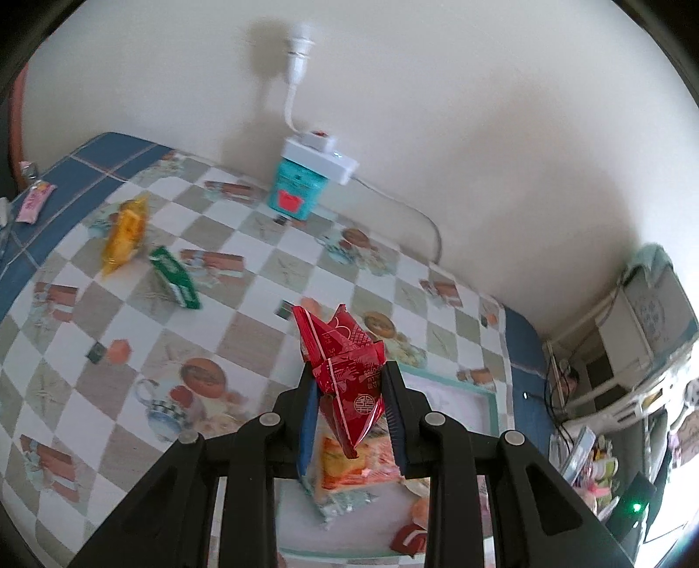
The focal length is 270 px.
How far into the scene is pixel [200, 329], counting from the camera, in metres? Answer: Depth: 0.268 metres.
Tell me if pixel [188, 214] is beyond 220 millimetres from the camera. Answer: yes
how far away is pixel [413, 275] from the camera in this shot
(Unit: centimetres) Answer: About 47.9 centimetres.
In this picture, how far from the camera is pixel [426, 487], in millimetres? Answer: Estimated at 248 millimetres.
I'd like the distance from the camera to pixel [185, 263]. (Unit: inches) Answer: I'd say 11.9 inches.
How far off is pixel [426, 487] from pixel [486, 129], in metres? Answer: Roughly 0.510 metres in a straight line.
